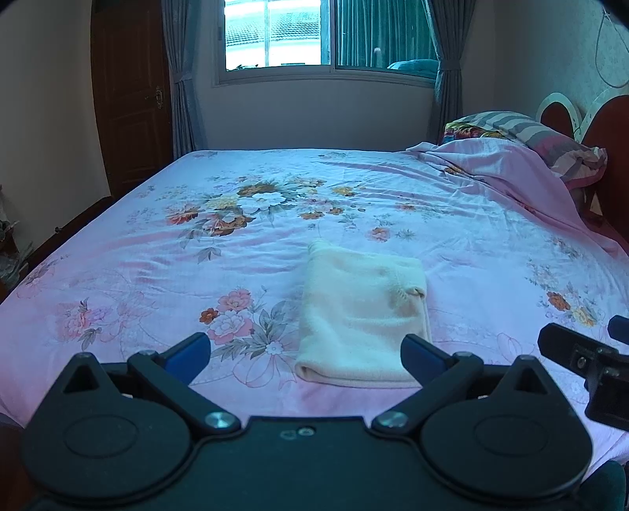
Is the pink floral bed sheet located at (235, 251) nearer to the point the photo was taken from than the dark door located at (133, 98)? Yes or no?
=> yes
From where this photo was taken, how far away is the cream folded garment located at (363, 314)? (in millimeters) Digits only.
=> 410
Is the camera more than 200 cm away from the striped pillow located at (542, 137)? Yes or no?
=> no
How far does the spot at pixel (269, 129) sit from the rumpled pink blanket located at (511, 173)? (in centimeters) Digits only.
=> 168.6
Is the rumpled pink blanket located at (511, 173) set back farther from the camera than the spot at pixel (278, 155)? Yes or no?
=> no
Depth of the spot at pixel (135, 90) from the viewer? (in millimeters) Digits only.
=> 1804
